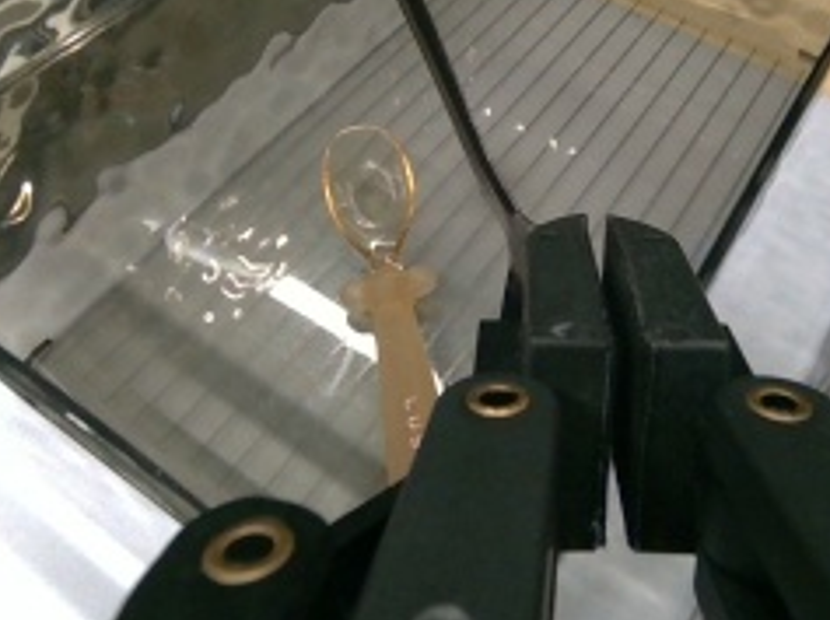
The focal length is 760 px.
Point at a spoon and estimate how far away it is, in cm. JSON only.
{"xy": [365, 162], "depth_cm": 25.6}
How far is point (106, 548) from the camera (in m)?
0.184
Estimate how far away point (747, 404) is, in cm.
6.8
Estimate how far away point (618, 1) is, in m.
0.312
